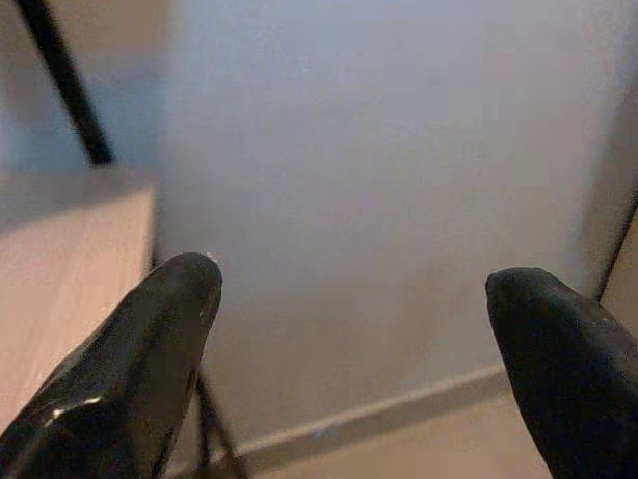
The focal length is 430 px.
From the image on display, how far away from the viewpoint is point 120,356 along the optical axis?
6.1 cm

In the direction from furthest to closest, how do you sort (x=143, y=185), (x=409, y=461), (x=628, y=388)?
(x=409, y=461)
(x=143, y=185)
(x=628, y=388)

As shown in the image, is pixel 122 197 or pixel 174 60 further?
pixel 174 60

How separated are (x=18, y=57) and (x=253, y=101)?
19.6 cm

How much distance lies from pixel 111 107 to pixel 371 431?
0.759 metres

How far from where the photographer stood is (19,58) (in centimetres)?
33.6

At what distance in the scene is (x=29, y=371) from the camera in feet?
0.632

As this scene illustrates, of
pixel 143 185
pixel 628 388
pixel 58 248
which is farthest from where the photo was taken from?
pixel 143 185

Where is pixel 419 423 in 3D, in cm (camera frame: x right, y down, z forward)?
(20.5, 37.7, 86.9)

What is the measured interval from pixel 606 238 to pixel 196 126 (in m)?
0.741

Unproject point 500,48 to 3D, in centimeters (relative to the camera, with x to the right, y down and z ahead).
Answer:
(20.5, -21.6, 47.4)

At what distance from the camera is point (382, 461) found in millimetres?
825

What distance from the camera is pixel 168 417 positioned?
72 mm

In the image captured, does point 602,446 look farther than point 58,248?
No

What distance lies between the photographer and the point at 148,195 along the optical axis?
315mm

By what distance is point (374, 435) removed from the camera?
86.0 cm

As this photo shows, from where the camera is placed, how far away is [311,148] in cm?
47.7

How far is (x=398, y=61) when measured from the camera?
1.468ft

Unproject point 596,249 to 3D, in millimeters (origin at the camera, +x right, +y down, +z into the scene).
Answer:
(514, 19, 778)

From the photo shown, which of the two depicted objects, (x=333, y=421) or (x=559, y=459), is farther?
(x=333, y=421)

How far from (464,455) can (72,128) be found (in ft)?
2.764

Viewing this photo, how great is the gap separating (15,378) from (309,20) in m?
0.362

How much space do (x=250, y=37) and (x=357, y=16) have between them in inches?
4.21
